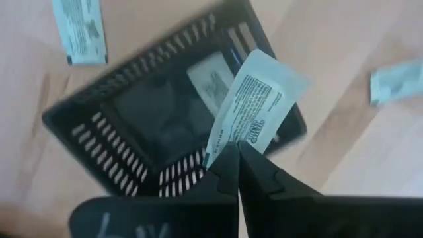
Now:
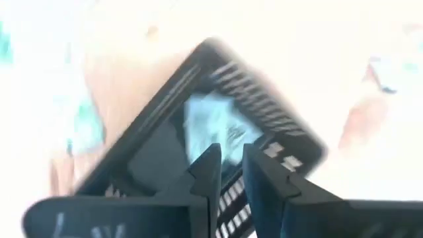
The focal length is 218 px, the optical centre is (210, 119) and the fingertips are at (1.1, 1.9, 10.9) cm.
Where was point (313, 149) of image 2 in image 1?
[294, 127]
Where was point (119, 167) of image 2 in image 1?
[108, 99]
